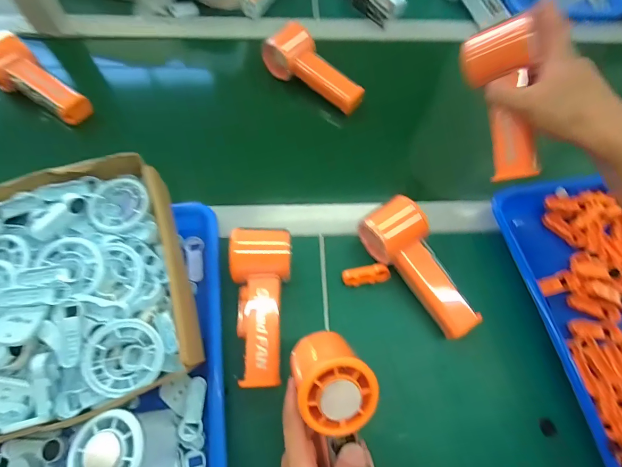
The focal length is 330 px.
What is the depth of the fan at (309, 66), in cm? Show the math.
Endpoints: (273, 35), (349, 115)
Real size ≈ 15.7 cm
Size in pixels = √((349 − 273)² + (115 − 35)²) = 110 px
Distance = focal length × real size ÷ size in pixels = 330 × 15.7 ÷ 110 = 47.1 cm
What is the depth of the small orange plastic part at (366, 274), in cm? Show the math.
Endpoints: (342, 279), (389, 271)
Real size ≈ 5.4 cm
Size in pixels = √((389 − 342)² + (279 − 271)²) = 48 px
Distance = focal length × real size ÷ size in pixels = 330 × 5.4 ÷ 48 = 37.1 cm
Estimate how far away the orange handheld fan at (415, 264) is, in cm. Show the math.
Endpoints: (378, 207), (465, 335)
Real size ≈ 16.8 cm
Size in pixels = √((465 − 378)² + (335 − 207)²) = 155 px
Distance = focal length × real size ÷ size in pixels = 330 × 16.8 ÷ 155 = 35.8 cm
